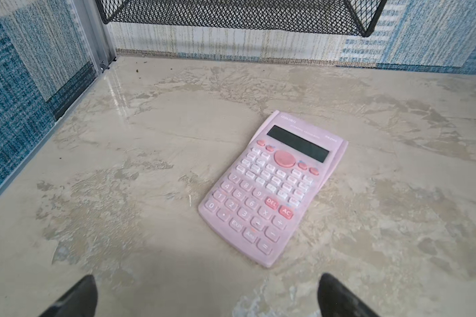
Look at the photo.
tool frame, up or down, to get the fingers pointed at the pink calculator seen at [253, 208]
down
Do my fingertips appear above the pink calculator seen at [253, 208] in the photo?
no
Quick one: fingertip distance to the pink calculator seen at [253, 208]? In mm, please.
roughly 101mm
